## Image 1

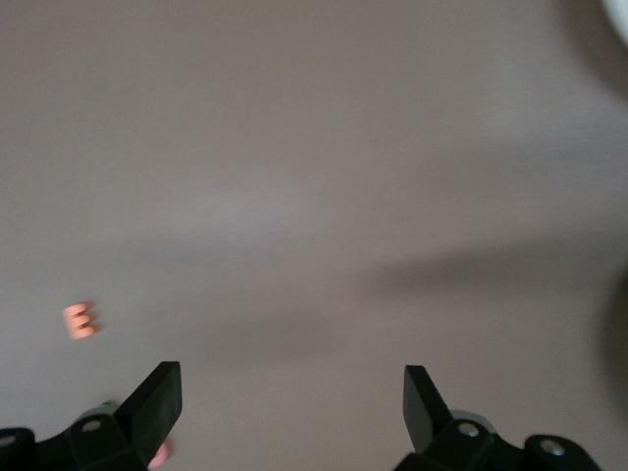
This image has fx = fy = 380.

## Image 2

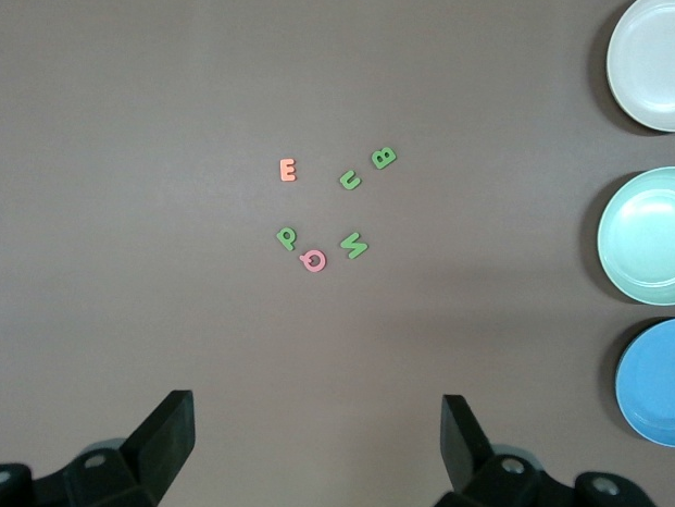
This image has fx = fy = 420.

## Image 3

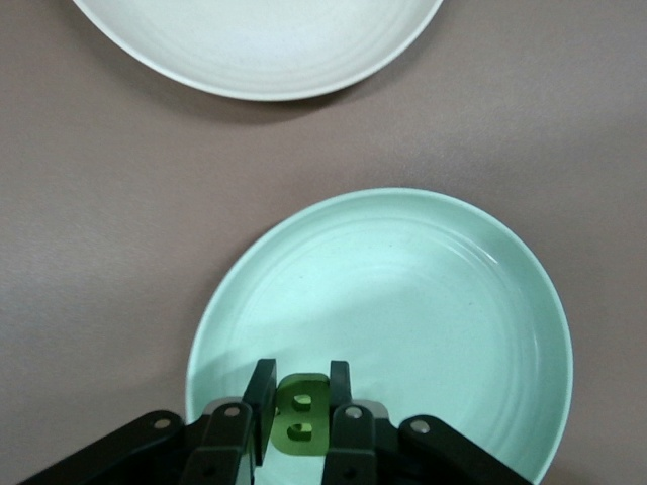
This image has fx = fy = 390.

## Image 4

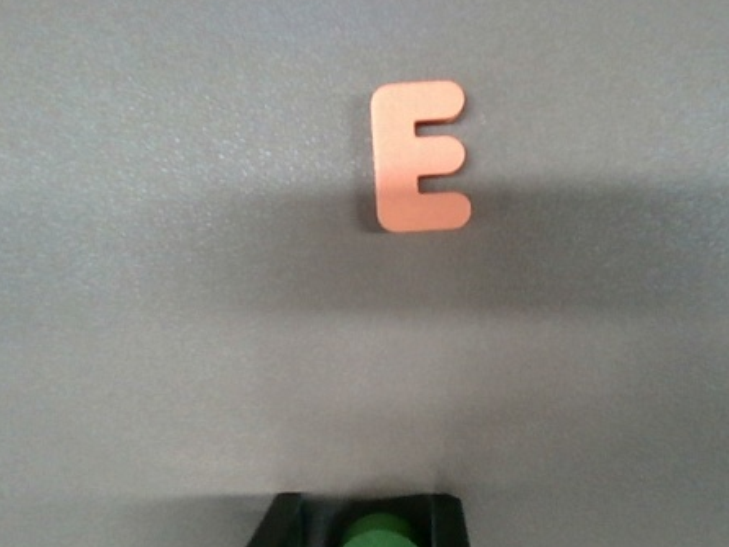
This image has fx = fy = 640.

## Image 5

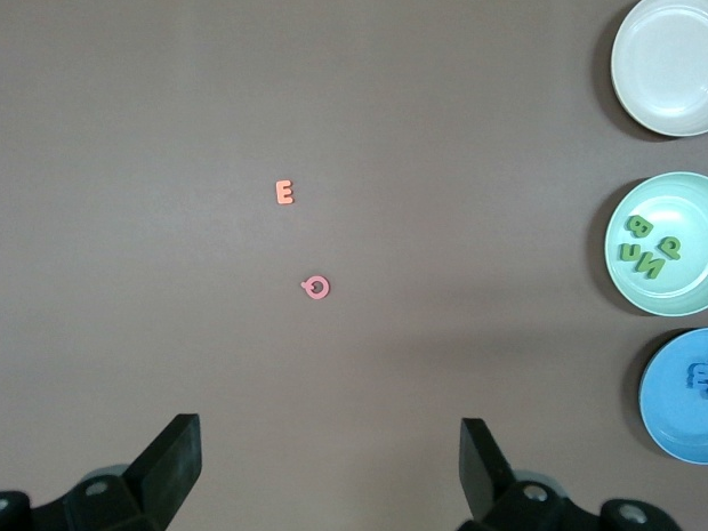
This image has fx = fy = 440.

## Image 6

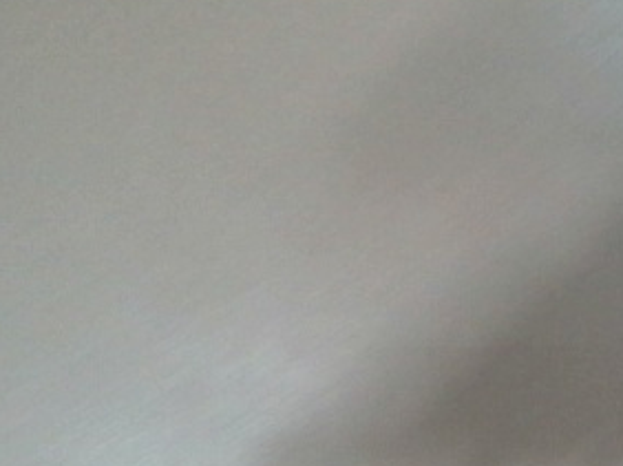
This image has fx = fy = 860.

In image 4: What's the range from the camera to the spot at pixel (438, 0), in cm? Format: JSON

{"value_cm": 14}

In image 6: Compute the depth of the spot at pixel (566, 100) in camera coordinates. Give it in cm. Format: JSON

{"value_cm": 22}

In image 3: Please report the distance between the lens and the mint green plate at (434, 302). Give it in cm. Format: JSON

{"value_cm": 22}

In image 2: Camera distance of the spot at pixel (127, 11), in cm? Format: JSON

{"value_cm": 62}

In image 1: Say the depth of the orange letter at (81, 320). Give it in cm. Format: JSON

{"value_cm": 35}

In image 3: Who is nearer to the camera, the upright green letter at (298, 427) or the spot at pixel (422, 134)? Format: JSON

{"value": "upright green letter at (298, 427)"}

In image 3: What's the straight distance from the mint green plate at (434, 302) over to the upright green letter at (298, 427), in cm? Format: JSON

{"value_cm": 10}

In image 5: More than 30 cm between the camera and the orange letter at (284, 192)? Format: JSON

{"value": true}

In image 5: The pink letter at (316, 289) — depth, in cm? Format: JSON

{"value_cm": 63}

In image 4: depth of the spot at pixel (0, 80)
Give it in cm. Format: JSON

{"value_cm": 15}

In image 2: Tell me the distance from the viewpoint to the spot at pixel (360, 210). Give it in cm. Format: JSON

{"value_cm": 63}

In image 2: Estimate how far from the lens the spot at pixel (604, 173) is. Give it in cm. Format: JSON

{"value_cm": 61}

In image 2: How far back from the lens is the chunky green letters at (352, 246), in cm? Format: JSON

{"value_cm": 63}

